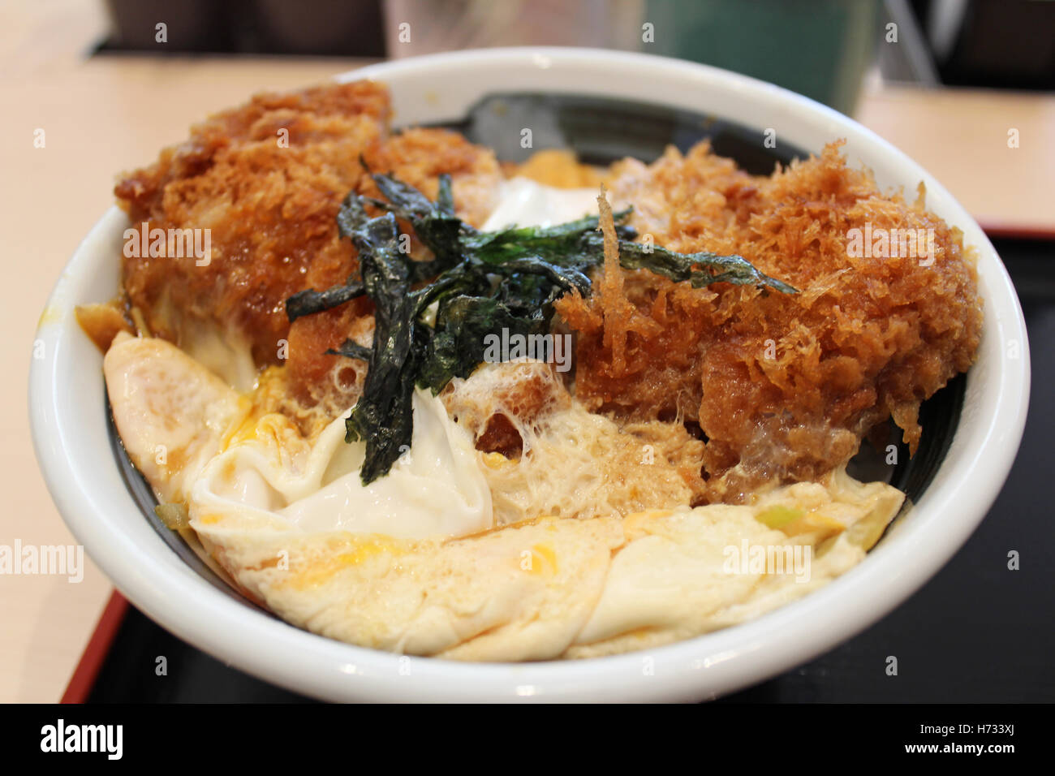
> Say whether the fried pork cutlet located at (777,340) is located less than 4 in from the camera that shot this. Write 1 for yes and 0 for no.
0
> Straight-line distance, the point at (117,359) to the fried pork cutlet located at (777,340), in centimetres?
12.8 cm or so.
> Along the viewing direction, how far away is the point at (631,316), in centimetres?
19.8 cm.
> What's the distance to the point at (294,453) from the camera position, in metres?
Maybe 0.203 m.
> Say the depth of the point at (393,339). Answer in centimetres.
20.4 cm.
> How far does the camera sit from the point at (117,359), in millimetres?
Maybe 206 mm.
